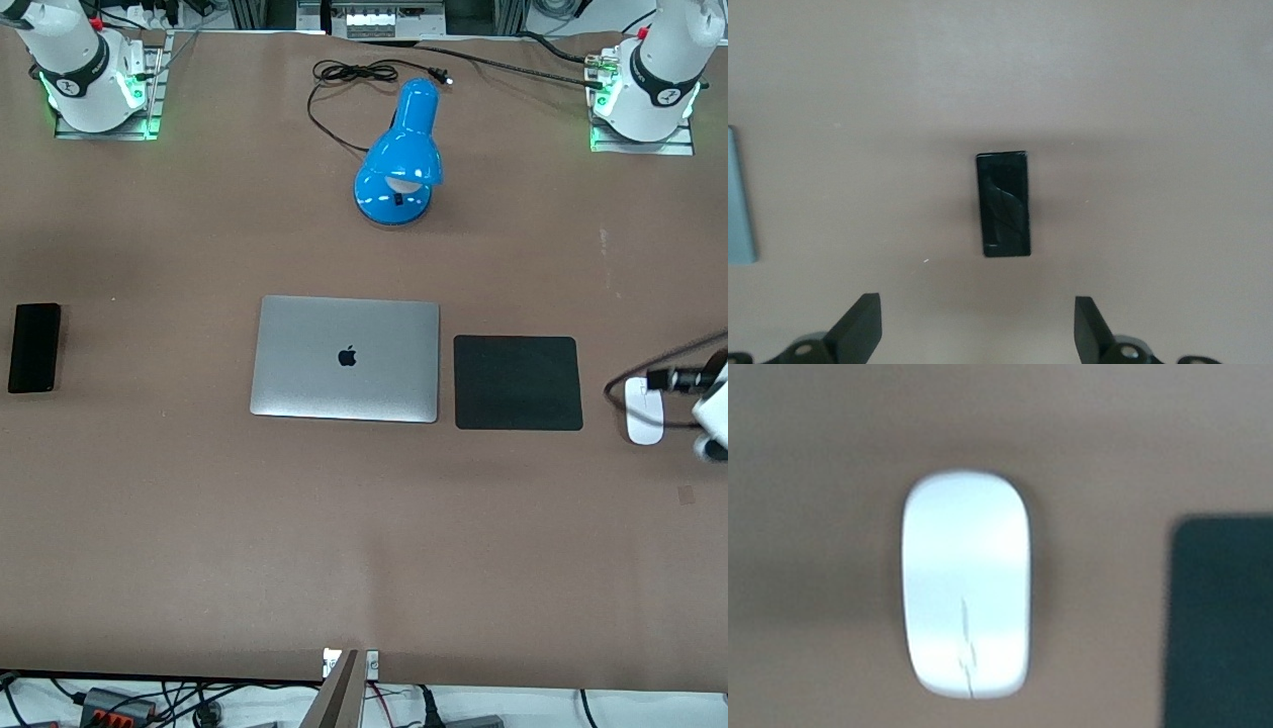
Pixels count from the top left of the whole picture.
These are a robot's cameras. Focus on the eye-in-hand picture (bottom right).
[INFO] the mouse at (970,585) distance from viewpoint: 0.34 meters.
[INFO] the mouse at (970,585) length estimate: 0.11 meters.
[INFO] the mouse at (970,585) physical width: 0.06 meters.
